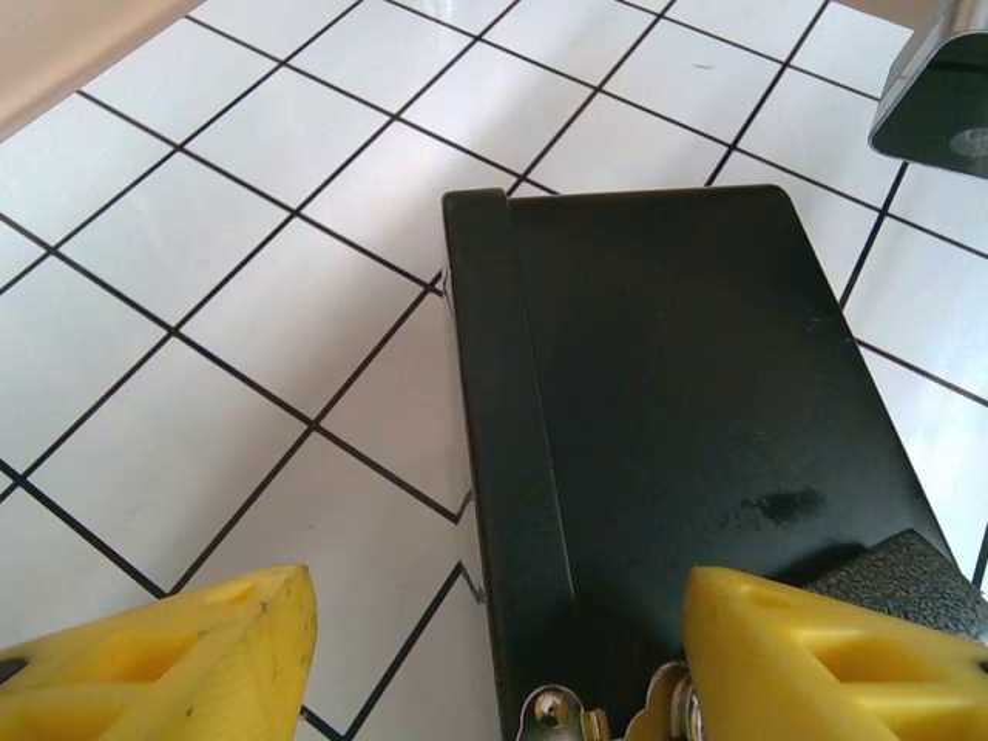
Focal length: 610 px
Question: TCP to the padlock at x=553, y=713, side/vertical/depth components? Reply in plain English.
Answer: From the current fingertip position, the padlock at x=553, y=713 is reached by moving 0.8 cm right, 1.7 cm down and 0.8 cm back.

